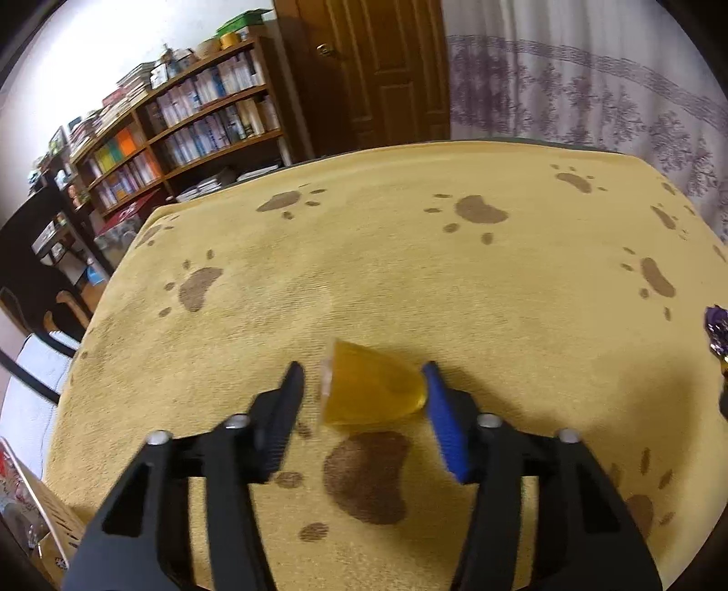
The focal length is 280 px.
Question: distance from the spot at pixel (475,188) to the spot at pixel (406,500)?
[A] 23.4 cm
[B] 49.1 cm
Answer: A

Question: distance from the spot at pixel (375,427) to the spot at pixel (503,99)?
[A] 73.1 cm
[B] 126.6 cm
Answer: B

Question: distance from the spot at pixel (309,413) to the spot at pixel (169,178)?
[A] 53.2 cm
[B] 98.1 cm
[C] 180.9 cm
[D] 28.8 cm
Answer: C

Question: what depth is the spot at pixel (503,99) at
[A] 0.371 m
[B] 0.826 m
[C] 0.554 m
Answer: B

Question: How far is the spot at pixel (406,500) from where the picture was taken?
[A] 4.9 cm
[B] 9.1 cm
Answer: B

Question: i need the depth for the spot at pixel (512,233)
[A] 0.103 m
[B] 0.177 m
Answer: B

